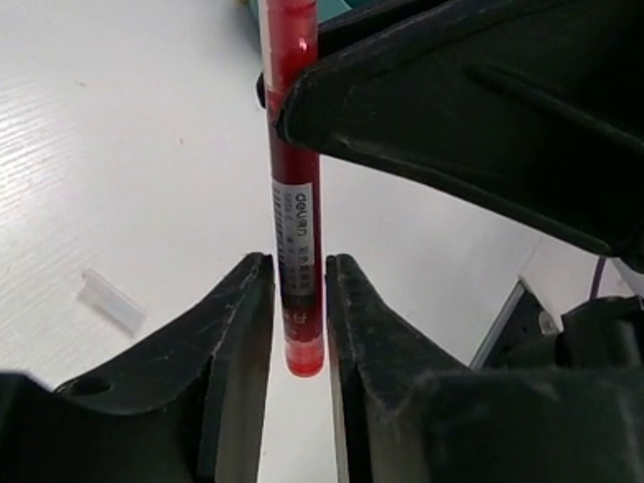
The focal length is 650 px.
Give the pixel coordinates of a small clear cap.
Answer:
(109,302)

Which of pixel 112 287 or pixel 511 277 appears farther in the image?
pixel 511 277

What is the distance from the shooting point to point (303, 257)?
0.137 m

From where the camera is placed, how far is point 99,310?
0.364 metres

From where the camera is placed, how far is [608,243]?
0.442ft

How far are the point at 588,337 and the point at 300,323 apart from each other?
1.330 ft

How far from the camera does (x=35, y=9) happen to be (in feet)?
1.307

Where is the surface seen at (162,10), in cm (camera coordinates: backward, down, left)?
(-46.8, -17.2, 11.9)

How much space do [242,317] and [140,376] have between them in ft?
0.104

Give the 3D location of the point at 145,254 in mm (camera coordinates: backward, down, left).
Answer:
(-394, 8, 107)

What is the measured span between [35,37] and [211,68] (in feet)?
0.429

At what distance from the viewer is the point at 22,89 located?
14.78 inches

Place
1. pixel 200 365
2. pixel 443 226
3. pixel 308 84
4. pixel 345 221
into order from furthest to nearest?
pixel 443 226, pixel 345 221, pixel 308 84, pixel 200 365

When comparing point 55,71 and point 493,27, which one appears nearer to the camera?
point 493,27

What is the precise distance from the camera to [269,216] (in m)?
0.471

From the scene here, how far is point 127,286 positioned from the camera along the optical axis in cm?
38.1

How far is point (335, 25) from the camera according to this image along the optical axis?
0.116m

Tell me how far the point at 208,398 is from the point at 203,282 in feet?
1.113
